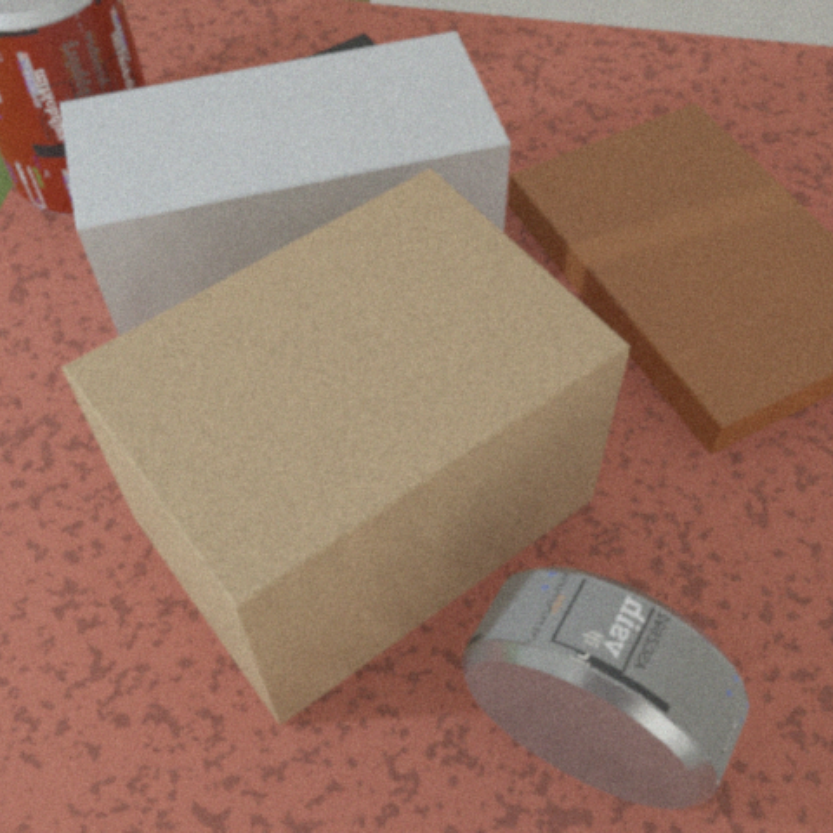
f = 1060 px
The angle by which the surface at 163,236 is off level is 90°.
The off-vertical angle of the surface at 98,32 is 0°.
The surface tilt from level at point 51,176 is 90°.
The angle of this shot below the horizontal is 56°.
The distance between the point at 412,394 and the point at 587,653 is 9 cm.
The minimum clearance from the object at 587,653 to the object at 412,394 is 2 cm.
